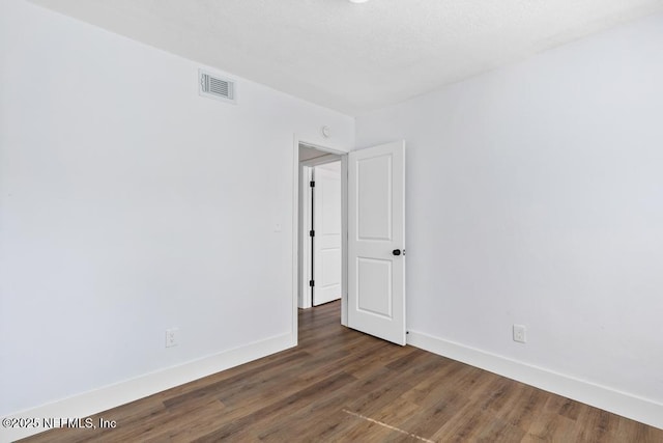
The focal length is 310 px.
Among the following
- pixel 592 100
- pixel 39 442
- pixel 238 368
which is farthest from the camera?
pixel 238 368

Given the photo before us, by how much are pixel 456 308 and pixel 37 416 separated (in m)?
3.13

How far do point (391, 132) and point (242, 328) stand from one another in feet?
8.35

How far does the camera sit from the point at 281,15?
196 centimetres

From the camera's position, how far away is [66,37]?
1997mm

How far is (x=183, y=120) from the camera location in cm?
249

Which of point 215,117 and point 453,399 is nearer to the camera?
point 453,399

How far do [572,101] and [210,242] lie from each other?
2.99 meters

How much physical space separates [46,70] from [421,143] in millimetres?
2993

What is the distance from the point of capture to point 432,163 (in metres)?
3.12

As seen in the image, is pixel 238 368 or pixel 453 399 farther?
pixel 238 368

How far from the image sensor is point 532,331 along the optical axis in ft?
7.99

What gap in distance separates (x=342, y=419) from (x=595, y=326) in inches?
73.1

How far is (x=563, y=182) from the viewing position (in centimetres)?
230

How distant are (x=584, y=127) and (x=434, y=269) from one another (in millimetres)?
1634

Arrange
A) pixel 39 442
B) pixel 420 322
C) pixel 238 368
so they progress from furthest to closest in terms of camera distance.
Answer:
pixel 420 322
pixel 238 368
pixel 39 442

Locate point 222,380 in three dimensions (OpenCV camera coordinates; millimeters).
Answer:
(-877, 1271, 2490)

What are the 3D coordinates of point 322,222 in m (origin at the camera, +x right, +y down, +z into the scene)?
(-0.14, 0.02, 4.80)

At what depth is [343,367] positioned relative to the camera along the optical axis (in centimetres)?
271

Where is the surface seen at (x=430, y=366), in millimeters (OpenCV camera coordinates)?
(871, 1277, 2734)

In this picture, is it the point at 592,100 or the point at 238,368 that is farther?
the point at 238,368

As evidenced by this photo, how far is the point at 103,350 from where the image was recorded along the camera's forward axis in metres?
2.09

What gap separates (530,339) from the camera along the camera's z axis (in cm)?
244
